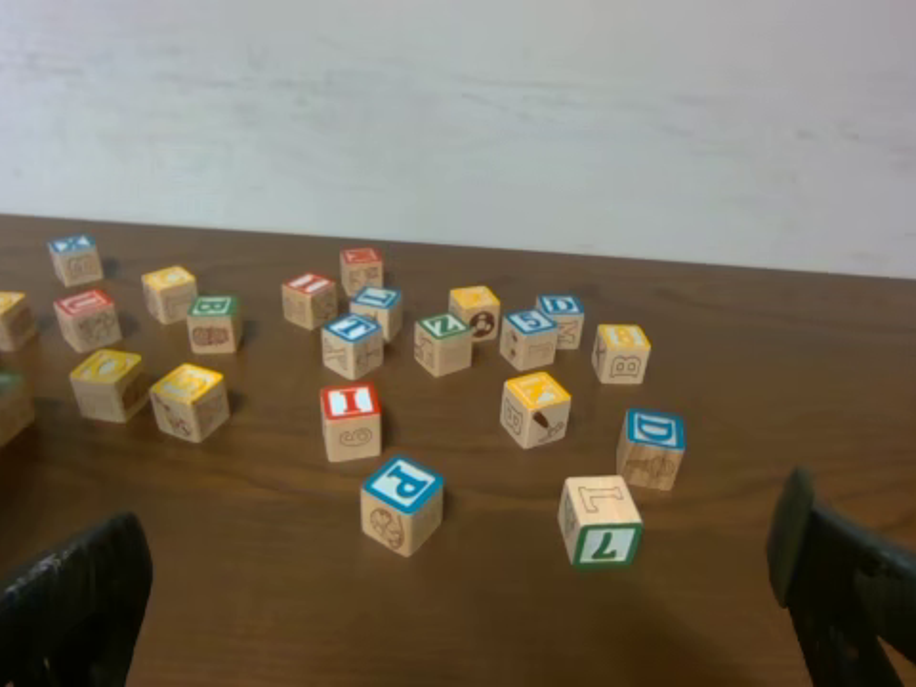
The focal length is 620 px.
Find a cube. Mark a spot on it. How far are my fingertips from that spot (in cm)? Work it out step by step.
Where the fingertips would meet: at (454, 568), depth ≈ 9.5 cm
Cube: at (405, 487), depth ≈ 29.3 cm
Ahead = object depth - fingertip depth = 29.3 - 9.5 = 19.8 cm
Right of the fingertips ≈ -2.3 cm
Down from the fingertips ≈ 3.4 cm
Straight-line distance = √(ahead² + right² + down²) = √(19.8² + (-2.3)² + 3.4²) = 20.2 cm
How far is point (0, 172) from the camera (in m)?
0.602
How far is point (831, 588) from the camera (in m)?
0.083
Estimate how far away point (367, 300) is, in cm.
44.8
